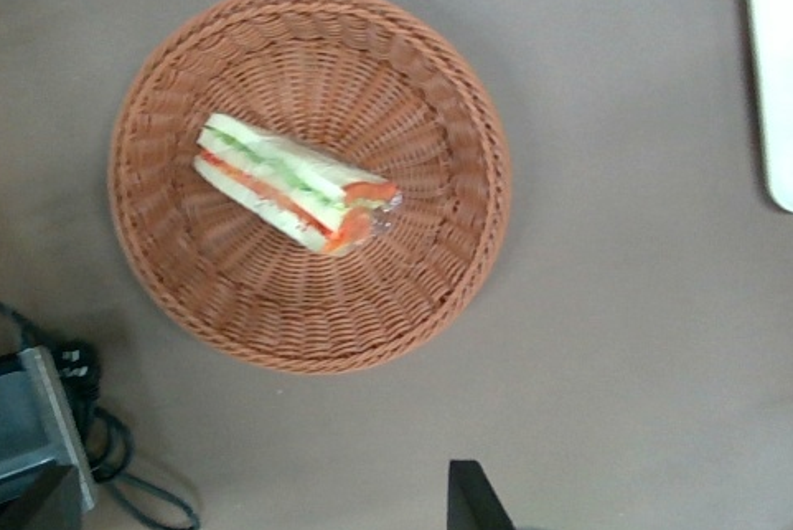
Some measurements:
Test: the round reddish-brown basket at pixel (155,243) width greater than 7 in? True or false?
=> true
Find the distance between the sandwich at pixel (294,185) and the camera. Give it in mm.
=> Approximately 416 mm.
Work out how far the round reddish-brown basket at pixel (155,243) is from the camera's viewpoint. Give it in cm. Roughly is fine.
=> Its depth is about 50 cm.
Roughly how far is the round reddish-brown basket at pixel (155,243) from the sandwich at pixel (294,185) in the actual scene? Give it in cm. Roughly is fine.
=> Roughly 15 cm in a straight line.
